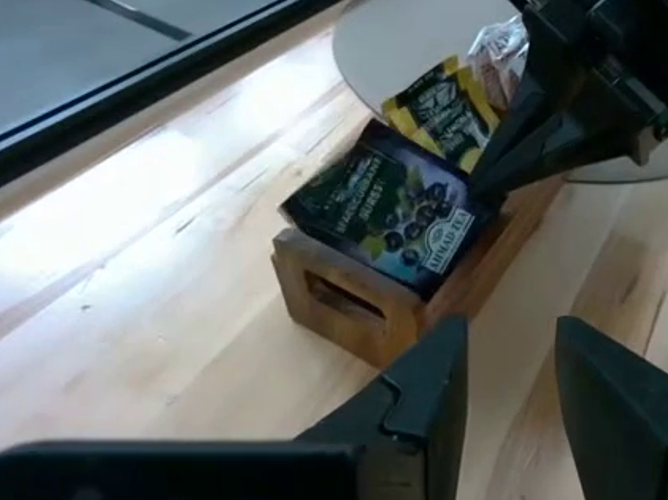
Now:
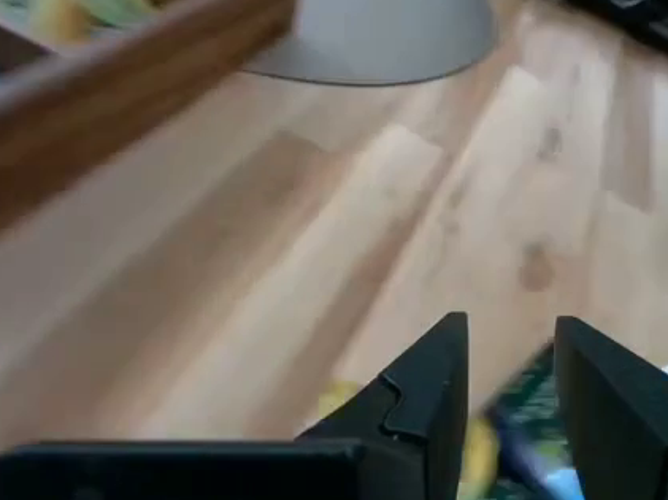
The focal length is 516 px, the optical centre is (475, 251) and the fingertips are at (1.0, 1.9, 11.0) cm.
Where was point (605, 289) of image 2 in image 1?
out of view
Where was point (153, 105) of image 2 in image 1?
[512, 236]
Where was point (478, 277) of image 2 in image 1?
out of view
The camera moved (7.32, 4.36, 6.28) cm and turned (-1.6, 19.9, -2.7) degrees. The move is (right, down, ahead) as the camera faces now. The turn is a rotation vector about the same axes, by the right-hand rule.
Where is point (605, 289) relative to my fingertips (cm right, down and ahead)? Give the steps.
Same point in image 1: out of view, so can't triangulate
Depth by eye ~ 28.3 cm
Right of the camera = (x - centre x) * depth / focal length = (605 - 475) * 28.3 / 516 = 7.1 cm
Down from the camera = (y - centre y) * depth / focal length = (289 - 251) * 28.3 / 516 = 2.1 cm
From the fingertips = (right, down, depth) - fingertips = (7.1, 2.1, 28.3) - (1.0, 1.9, 11.0) = (6.1, 0.2, 17.3) cm
Between the fingers? no
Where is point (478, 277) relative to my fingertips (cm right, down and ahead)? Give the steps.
Same point in image 1: out of view, so can't triangulate
Depth by eye ~ 25.4 cm
Right of the camera = (x - centre x) * depth / focal length = (478 - 475) * 25.4 / 516 = 0.1 cm
Down from the camera = (y - centre y) * depth / focal length = (277 - 251) * 25.4 / 516 = 1.3 cm
From the fingertips = (right, down, depth) - fingertips = (0.1, 1.3, 25.4) - (1.0, 1.9, 11.0) = (-0.9, -0.6, 14.4) cm
Between the fingers? no
